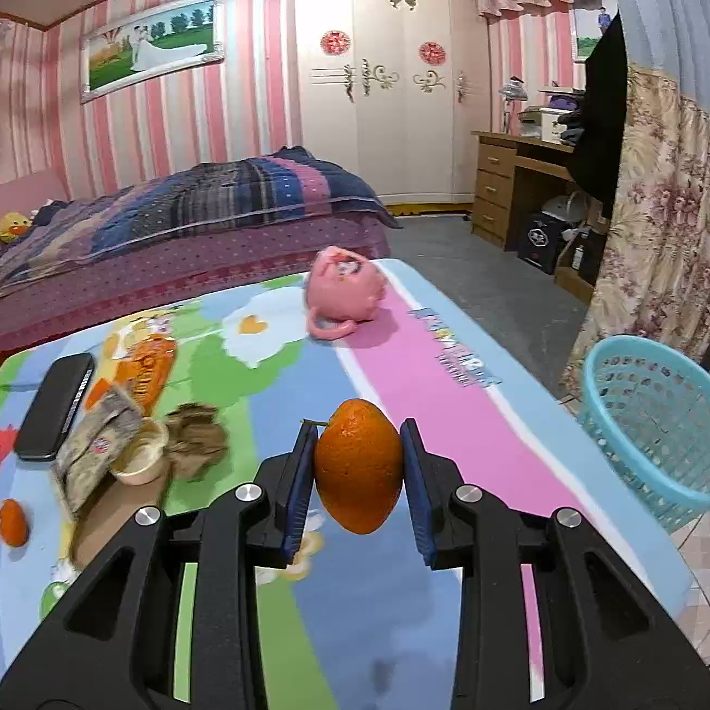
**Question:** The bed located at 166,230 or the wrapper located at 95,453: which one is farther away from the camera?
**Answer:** the bed

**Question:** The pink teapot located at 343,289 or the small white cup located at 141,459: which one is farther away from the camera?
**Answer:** the pink teapot

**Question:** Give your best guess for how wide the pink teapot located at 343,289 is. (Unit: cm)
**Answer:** 8.1 centimetres

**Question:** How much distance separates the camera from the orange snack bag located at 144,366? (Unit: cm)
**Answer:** 31.0 centimetres

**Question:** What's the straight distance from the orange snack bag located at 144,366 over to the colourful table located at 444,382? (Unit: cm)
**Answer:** 30.6 centimetres

